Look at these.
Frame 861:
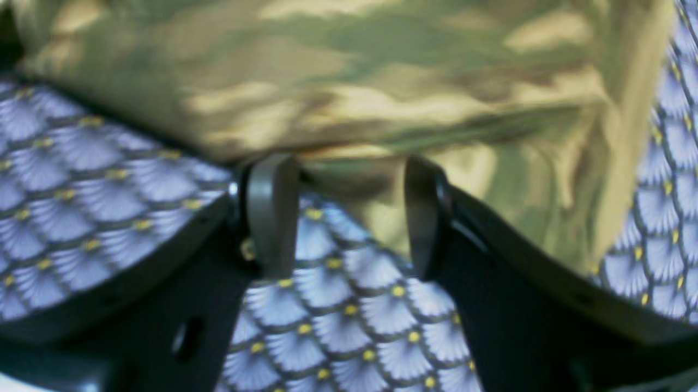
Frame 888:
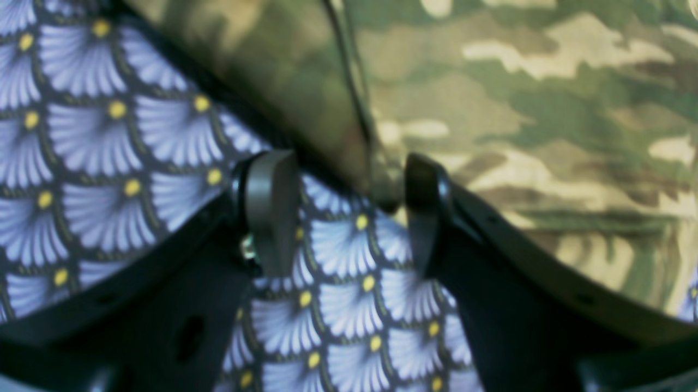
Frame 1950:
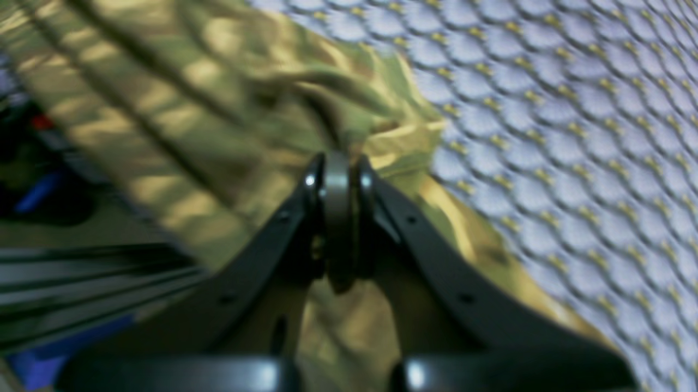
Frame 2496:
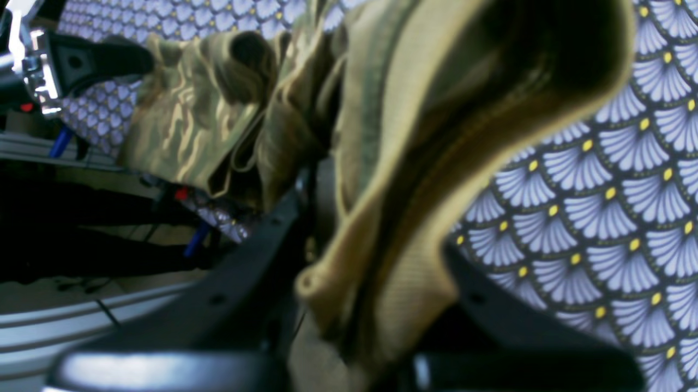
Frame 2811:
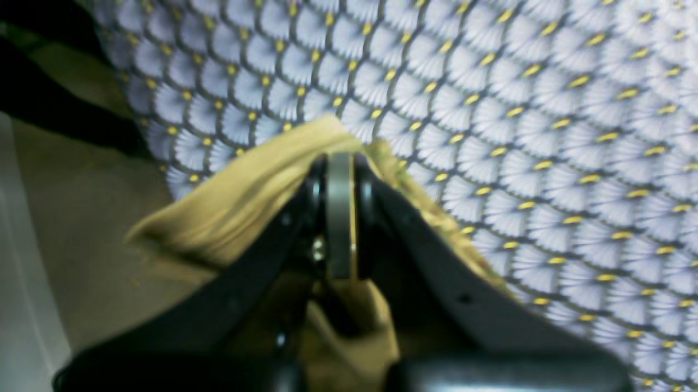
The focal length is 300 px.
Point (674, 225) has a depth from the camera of 17.6 cm.
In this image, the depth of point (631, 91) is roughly 17.9 cm.
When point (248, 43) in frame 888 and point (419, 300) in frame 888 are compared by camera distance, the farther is point (419, 300) in frame 888.
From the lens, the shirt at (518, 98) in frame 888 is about 13.1 cm away.
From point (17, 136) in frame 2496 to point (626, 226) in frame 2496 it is 107.9 cm.
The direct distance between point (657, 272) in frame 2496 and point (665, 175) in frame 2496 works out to 5.1 cm.
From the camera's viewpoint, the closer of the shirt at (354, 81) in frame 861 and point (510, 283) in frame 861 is point (510, 283) in frame 861.
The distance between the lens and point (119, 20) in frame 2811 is 23.2 cm.
